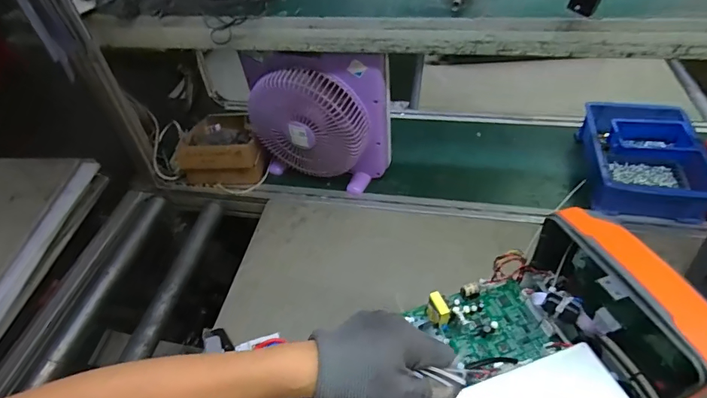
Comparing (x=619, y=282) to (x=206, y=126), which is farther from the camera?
(x=206, y=126)

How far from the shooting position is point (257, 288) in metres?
0.813

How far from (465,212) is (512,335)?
0.476 metres

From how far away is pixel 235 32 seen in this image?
0.732 metres

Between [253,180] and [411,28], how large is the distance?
50.7cm

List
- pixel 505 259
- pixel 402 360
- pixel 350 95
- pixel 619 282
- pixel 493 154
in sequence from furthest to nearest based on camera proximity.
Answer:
pixel 493 154 > pixel 350 95 > pixel 505 259 > pixel 619 282 > pixel 402 360

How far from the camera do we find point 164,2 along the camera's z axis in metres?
0.781

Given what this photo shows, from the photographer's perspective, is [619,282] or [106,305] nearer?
[619,282]

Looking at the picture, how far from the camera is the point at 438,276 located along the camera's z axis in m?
0.861

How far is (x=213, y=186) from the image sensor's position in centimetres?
101.3

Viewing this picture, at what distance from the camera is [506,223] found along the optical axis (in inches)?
35.22

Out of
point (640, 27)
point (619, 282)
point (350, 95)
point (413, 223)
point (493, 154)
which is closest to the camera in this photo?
point (619, 282)

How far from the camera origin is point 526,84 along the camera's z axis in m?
1.306

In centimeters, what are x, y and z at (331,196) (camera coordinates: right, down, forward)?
(-5.2, -0.5, 97.8)

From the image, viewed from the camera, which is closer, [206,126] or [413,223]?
[413,223]

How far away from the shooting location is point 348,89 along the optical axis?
809 millimetres

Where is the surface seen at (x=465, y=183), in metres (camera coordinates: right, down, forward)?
(0.264, -0.037, 1.010)

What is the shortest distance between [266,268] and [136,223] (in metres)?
0.376

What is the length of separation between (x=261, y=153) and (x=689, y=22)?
79.6 cm

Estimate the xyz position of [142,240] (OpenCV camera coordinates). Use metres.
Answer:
(-0.479, 0.094, 0.941)

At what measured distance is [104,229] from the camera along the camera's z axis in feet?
3.177

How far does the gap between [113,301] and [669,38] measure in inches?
42.68

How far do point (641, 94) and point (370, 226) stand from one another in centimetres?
87.0
